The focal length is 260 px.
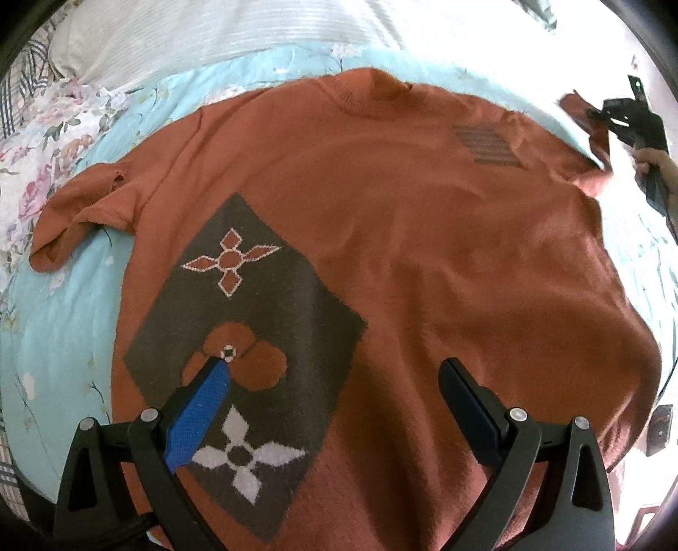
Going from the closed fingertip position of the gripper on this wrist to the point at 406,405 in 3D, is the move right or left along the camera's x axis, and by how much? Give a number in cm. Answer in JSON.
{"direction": "right", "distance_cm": 3.8}

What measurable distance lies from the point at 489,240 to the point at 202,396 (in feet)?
0.73

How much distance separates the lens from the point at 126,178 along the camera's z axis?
0.23m

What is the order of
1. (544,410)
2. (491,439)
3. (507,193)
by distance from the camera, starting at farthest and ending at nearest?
1. (507,193)
2. (544,410)
3. (491,439)

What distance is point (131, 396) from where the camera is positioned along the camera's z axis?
4.97 inches

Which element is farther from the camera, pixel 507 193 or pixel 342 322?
pixel 507 193

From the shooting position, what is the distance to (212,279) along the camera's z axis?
170mm

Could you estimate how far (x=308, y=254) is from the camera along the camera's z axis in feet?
0.58

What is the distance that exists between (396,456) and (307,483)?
0.05 metres

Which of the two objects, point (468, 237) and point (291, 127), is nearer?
point (468, 237)

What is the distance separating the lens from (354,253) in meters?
0.18

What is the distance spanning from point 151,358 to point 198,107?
13.40 inches

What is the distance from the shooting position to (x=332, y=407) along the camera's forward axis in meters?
0.13

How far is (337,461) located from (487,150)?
13.55 inches

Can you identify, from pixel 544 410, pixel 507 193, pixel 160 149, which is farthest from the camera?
pixel 160 149

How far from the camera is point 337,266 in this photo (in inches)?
6.85

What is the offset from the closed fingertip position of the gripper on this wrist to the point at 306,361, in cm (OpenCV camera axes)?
(-1.5, 0.7, 1.0)

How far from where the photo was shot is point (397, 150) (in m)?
0.24

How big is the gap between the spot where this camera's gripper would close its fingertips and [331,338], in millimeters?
20

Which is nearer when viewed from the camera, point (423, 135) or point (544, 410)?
point (544, 410)

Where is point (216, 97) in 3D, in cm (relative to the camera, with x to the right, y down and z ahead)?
(-17.3, -27.6, 28.4)

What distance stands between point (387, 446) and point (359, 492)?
0.03 m

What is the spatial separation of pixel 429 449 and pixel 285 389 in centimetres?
8.3

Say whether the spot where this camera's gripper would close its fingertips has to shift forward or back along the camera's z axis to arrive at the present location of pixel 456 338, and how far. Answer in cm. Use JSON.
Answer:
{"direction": "forward", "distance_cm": 2.1}

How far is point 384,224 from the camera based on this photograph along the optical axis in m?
0.19

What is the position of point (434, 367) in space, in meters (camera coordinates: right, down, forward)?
(0.058, 0.048, 0.141)

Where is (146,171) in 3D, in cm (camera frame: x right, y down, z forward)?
(-21.2, -12.9, 22.0)
